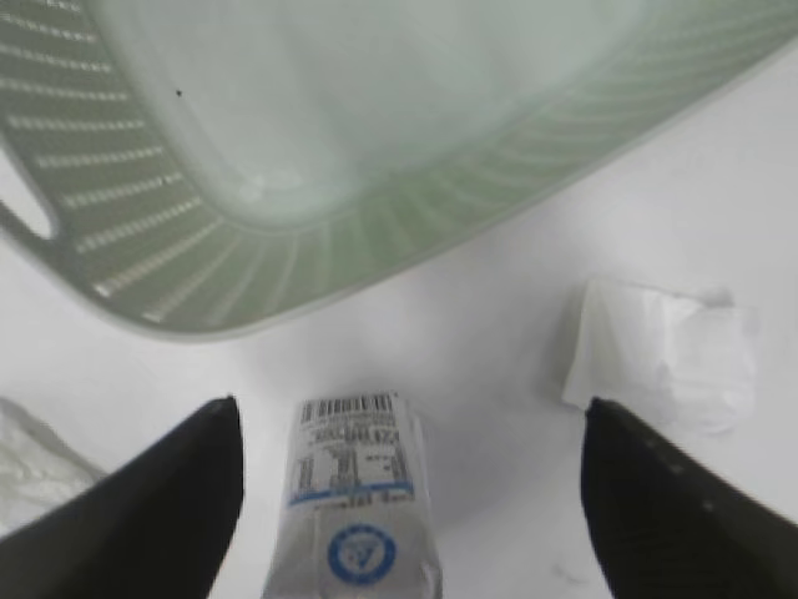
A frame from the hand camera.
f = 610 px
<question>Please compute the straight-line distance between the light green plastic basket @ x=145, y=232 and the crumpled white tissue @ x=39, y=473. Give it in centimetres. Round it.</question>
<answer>11 centimetres</answer>
